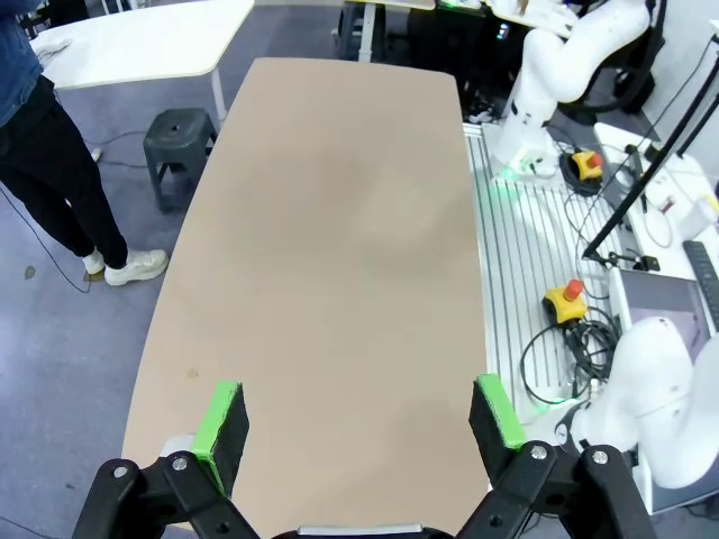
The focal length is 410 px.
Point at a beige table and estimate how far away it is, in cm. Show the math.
Pixel: (338, 248)
Endpoints: (158, 299), (481, 296)
Size in pixels = √((481 − 158)² + (299 − 296)²) = 323 px
Physical size ≈ 60.1 cm
Depth = focal length × physical size ÷ size in pixels = 410 × 60.1 ÷ 323 = 76.3 cm
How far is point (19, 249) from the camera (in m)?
1.670
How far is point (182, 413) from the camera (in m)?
0.595
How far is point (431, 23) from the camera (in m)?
2.056
